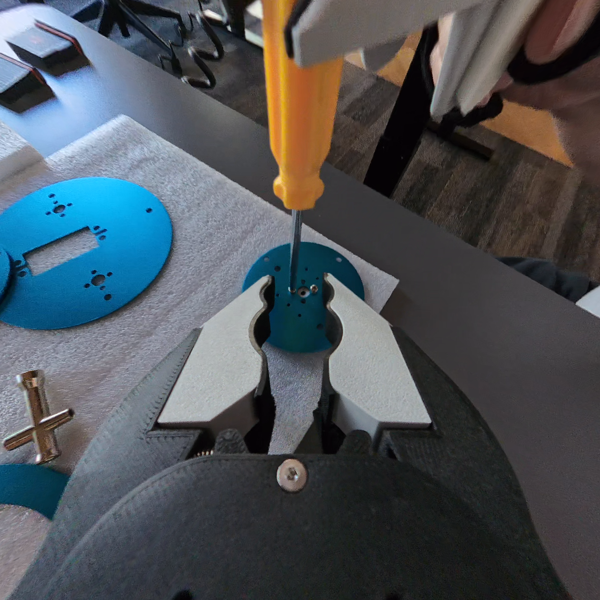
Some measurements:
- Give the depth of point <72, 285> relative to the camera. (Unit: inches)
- Roughly 6.2 in.
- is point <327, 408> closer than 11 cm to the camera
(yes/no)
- Yes
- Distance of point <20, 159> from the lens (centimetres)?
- I'd say 19.0 cm.
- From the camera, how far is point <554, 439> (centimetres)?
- Roughly 14.8 cm from the viewpoint.
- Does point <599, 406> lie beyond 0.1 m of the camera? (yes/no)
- Yes
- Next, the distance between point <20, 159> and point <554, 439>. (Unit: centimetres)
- About 40.9 cm, straight-line.
